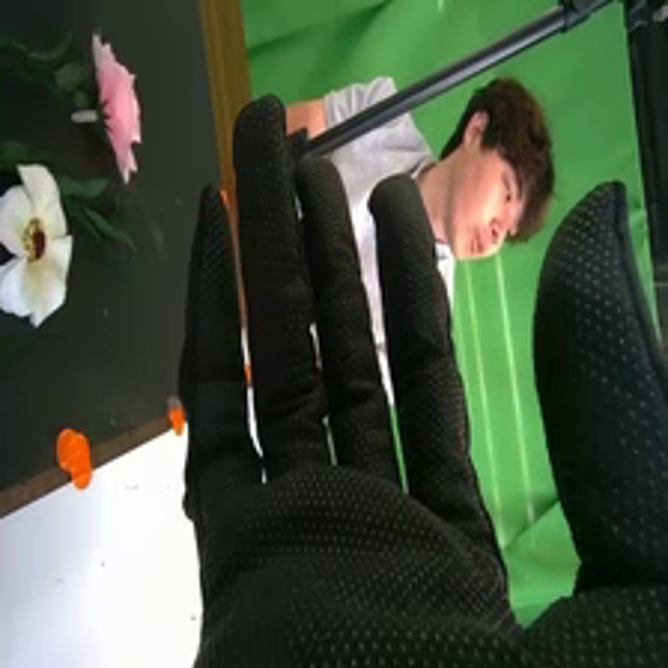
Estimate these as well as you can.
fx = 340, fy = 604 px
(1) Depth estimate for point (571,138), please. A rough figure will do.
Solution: Its depth is about 1.19 m.
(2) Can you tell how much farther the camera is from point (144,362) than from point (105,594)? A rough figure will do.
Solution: About 0.05 m further away.
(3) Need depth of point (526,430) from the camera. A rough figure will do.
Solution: Roughly 1.29 m.
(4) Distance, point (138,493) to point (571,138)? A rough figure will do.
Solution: Around 1.43 m.
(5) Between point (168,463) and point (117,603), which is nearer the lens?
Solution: Point (117,603) is nearer.
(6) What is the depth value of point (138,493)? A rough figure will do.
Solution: Roughly 0.22 m from the viewpoint.
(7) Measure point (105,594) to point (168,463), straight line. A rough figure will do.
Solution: Around 0.07 m, point to point.
